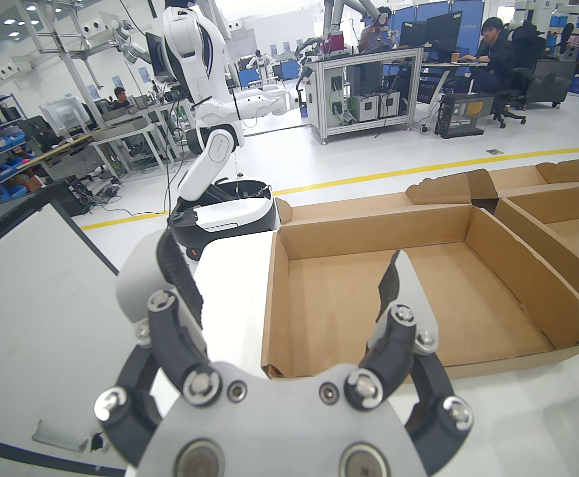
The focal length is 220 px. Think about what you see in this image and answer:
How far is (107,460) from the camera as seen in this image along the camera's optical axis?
0.939 ft

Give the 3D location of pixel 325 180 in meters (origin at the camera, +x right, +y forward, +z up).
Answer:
(0.422, 2.106, 0.592)

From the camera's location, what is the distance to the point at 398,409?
0.663 ft

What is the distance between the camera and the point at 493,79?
232.8 centimetres

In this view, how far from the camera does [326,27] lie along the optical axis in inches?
100.87

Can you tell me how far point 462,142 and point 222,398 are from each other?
317.3 centimetres

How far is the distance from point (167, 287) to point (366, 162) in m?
2.48

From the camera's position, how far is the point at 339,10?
2.26 m

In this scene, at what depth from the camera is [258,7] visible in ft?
12.73

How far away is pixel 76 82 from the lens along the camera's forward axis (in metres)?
2.67

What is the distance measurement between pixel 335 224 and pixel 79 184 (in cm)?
349.0

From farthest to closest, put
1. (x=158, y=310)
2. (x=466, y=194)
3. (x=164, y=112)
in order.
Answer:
(x=164, y=112) → (x=466, y=194) → (x=158, y=310)

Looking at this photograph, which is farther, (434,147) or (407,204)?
(434,147)

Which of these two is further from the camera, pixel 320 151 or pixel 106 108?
pixel 106 108

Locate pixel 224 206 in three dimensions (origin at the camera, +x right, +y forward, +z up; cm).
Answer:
(-36.7, 137.8, 22.3)

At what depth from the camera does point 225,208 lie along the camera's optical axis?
1.36 meters

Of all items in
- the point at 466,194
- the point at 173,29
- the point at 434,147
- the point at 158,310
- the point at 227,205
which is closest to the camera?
the point at 158,310

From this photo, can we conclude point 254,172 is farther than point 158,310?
Yes

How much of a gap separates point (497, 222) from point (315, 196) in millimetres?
1703

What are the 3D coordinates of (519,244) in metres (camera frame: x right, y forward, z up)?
(0.297, 0.250, -0.004)

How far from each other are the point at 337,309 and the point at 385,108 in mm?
3166

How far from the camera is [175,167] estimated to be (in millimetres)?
3102
